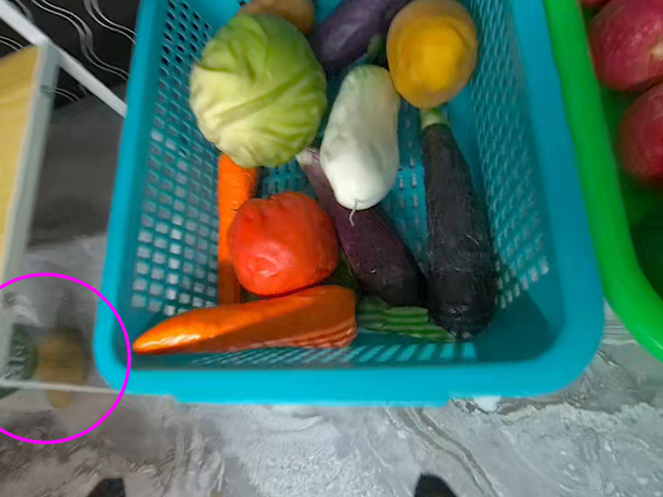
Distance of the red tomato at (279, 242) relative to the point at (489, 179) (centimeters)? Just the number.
13.7
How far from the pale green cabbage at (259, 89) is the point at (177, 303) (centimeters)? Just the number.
14.8
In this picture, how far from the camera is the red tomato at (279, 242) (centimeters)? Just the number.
28.6
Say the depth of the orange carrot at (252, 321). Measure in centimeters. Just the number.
28.1
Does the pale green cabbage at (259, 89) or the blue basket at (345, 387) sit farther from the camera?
pale green cabbage
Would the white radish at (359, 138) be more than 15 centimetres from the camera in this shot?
Yes.
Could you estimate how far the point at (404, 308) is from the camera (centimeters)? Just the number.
29.3
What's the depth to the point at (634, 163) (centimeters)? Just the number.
28.0
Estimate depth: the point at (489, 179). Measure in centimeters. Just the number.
30.7
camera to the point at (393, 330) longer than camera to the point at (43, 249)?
No.
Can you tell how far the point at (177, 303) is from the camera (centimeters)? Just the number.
31.8
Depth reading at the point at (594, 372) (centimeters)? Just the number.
29.1
